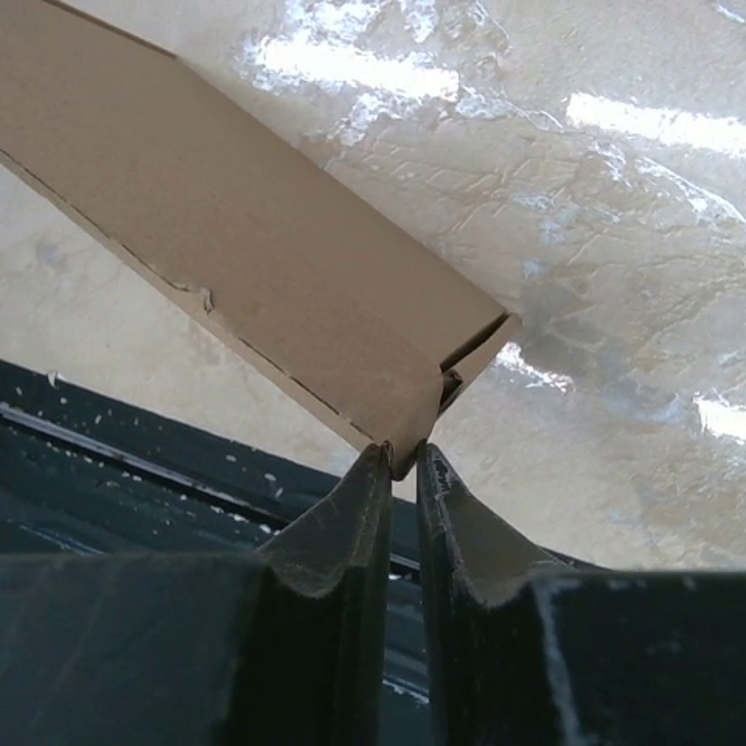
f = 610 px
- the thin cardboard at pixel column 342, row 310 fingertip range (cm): 4.3
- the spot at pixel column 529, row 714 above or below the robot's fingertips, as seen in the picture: below
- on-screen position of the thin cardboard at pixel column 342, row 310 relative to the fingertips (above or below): above
